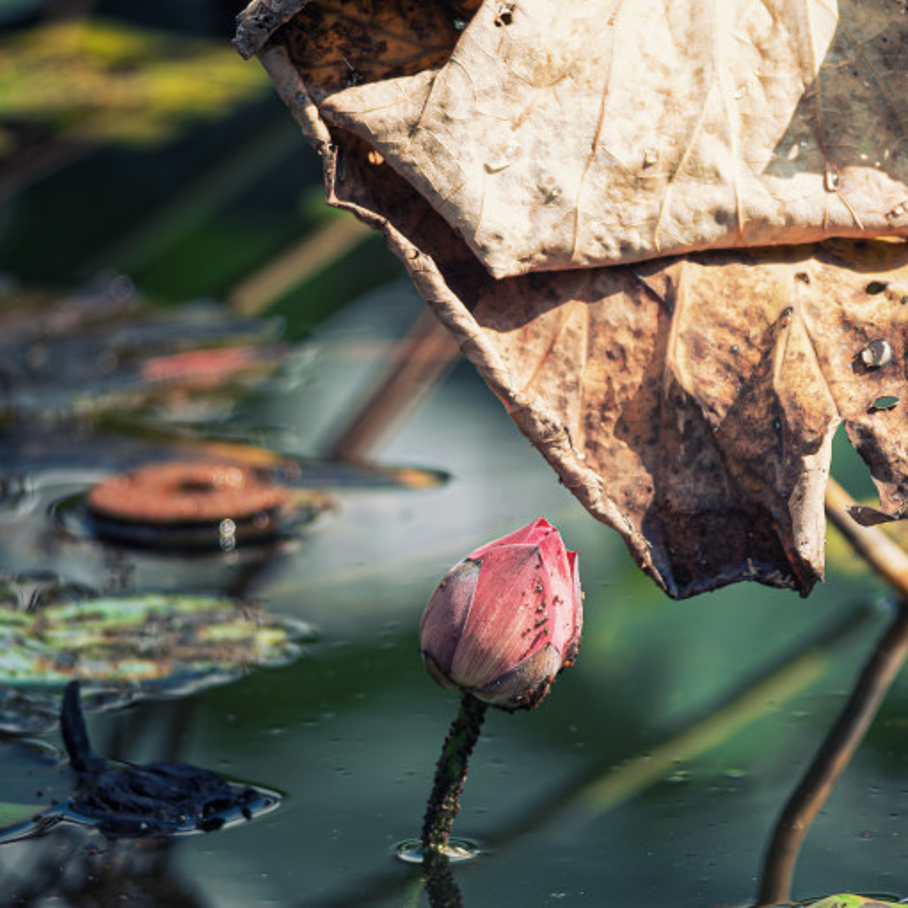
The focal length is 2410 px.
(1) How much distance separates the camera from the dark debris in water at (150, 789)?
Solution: 67.2 cm
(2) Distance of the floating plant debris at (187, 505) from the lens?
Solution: 88.3 cm
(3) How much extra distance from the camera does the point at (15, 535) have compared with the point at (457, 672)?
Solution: 28.2 cm
